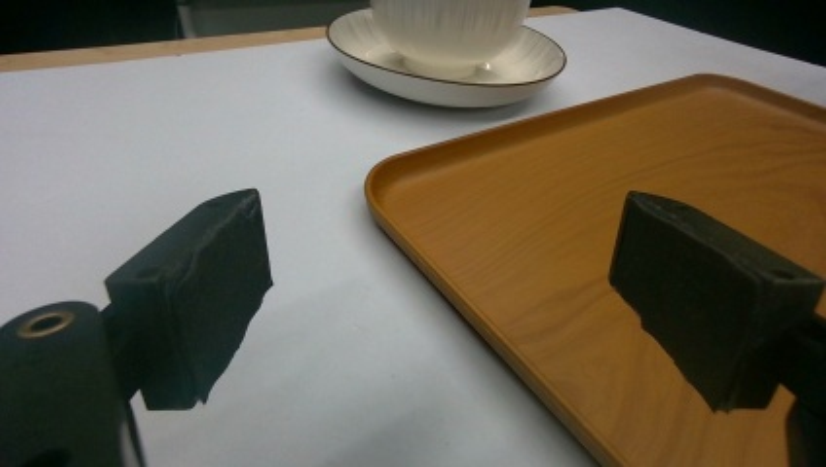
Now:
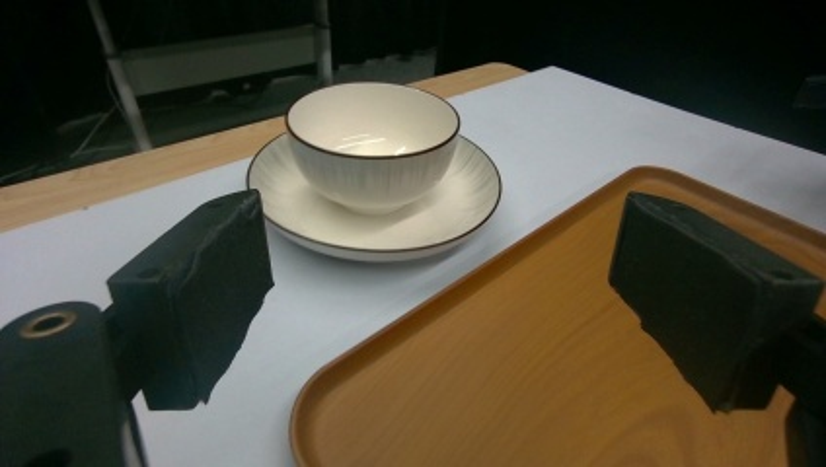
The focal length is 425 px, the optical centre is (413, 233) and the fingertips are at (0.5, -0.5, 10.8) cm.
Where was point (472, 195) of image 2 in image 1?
[535, 72]
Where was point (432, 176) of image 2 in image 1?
[504, 26]
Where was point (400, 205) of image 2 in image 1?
[468, 61]
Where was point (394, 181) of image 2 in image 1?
[468, 26]
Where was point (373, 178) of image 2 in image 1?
[449, 18]
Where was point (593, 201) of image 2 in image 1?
[652, 91]
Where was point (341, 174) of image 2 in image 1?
[420, 11]
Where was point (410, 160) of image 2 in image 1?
[485, 2]
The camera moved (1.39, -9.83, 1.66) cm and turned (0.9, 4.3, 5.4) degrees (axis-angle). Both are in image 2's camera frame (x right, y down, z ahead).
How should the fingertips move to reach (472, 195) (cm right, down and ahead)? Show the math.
Match in image 1: (535, 72)
Lens distortion: small
With the camera's turn undone = (535, 72) rotated by (-0.9, -4.3, -5.4) degrees = (486, 73)
Disparity in y = 73 - 195 = -122 px
Pixels from centre = 73 - 233 = -160 px
Depth = (focal length × move down - pixels from centre × move ahead) / disparity = (425 × (-9.83) - (-160) × 1.66) / (-122) = (-4177.75 - (-265.6)) / (-122) = -3912.15 / (-122) = 32.1 cm
Right of the camera = (x - centre x) × depth / focal length = (472 - 413) × 32.1 / 425 = 4.5 cm
Down from the camera = (y - centre y) × depth / focal length = (195 - 233) × 32.1 / 425 = -2.9 cm
Offset = (right, down, depth) - fingertips = (4.5, -2.9, 32.1) - (0.5, -0.5, 10.8) = (4.0, -2.4, 21.3) cm
Would the fingertips close on that exact spot? no
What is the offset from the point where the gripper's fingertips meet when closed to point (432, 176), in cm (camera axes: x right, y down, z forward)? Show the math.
Match in image 1: (504, 26)
Lens distortion: small
With the camera's turn undone = (504, 26) rotated by (-0.9, -4.3, -5.4) degrees = (452, 30)
Disparity in y = 30 - 176 = -146 px
Pixels from centre = 30 - 233 = -203 px
Depth = (focal length × move down - pixels from centre × move ahead) / disparity = (425 × (-9.83) - (-203) × 1.66) / (-146) = (-4177.75 - (-336.98)) / (-146) = -3840.77 / (-146) = 26.3 cm
Right of the camera = (x - centre x) × depth / focal length = (432 - 413) × 26.3 / 425 = 1.2 cm
Down from the camera = (y - centre y) × depth / focal length = (176 - 233) × 26.3 / 425 = -3.5 cm
Offset = (right, down, depth) - fingertips = (1.2, -3.5, 26.3) - (0.5, -0.5, 10.8) = (0.7, -3.0, 15.5) cm
Would the fingertips close on that exact spot? no
